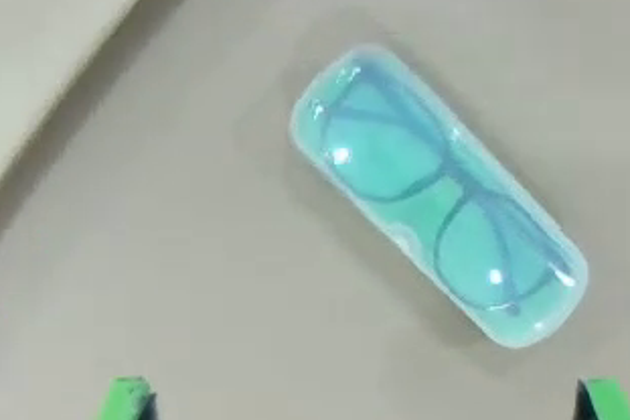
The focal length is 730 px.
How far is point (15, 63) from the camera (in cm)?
27.7
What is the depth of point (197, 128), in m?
0.337
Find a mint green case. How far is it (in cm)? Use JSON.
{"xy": [442, 203], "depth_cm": 32.9}
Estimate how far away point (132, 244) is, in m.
0.337
